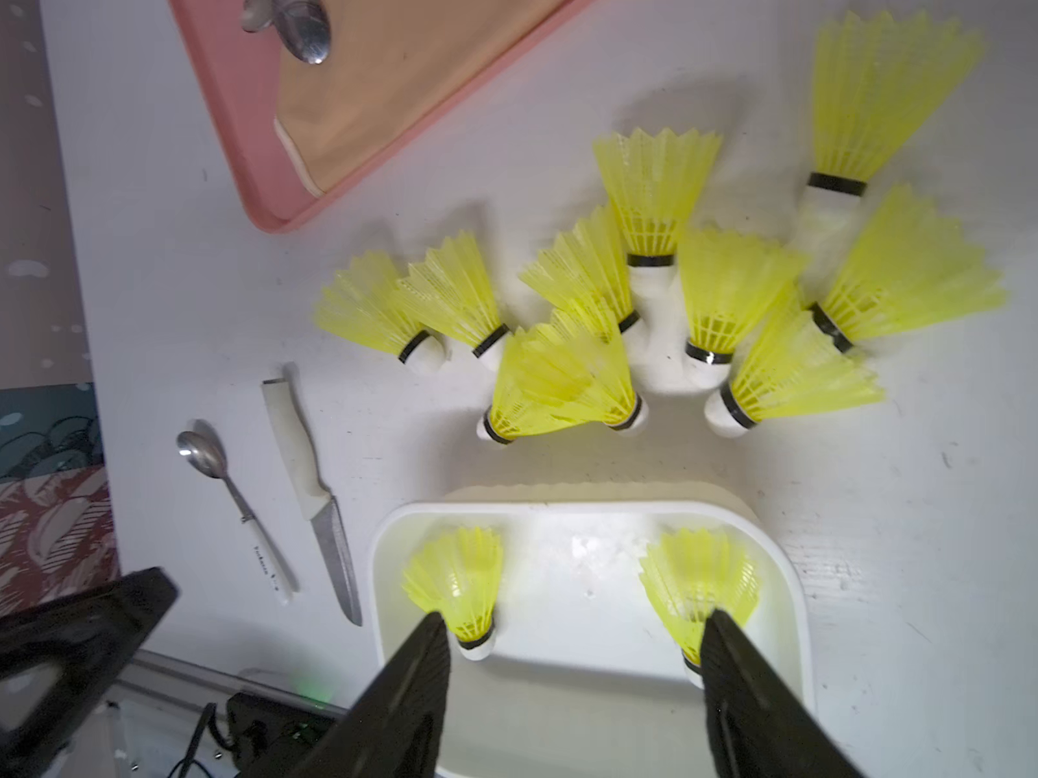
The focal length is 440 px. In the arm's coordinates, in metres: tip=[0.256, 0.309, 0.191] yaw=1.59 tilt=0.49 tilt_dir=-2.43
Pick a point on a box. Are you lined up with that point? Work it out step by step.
Box: pixel (588, 660)
Spot straight below the gripper: (666, 450)
Offset right in the image ≈ -0.048 m
Offset up in the image ≈ -0.136 m
Image right, in the arm's axes = (cos(yaw), sin(yaw)) = (cos(1.59), sin(1.59)) = (-0.019, 1.000)
Image up, in the arm's axes = (-sin(yaw), cos(yaw)) = (-1.000, -0.019)
Move = offset right · image right + offset up · image up = -0.048 · (-0.019, 1.000) + (-0.136) · (-1.000, -0.019) = (0.137, -0.045) m
Goal = tip + move = (0.256, 0.309) + (0.137, -0.045) = (0.393, 0.264) m
Length of the move = √(0.137² + (-0.045)²) = 0.144 m
Lined up (within 0.02 m)? 0.144 ≥ 0.02, so no
